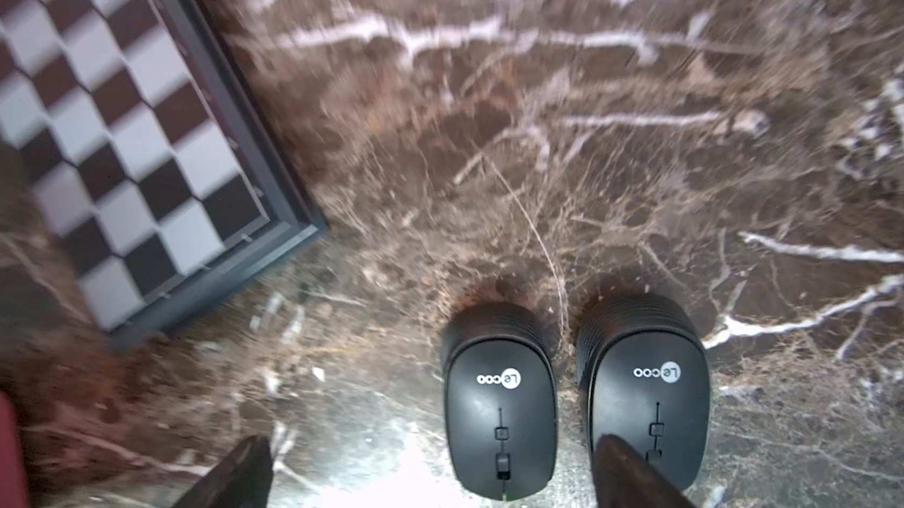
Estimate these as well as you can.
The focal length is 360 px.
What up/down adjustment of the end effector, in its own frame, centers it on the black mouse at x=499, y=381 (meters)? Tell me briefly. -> It's 0.048 meters down in the gripper's frame.
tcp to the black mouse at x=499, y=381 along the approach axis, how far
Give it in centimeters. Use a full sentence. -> Along the gripper's pointing direction, the black mouse at x=499, y=381 lies ahead of the fingertips by 7.0 centimeters.
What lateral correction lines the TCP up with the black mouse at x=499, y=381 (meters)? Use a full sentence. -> The left/right displacement of the black mouse at x=499, y=381 relative to the tool tip is 0.034 meters right.
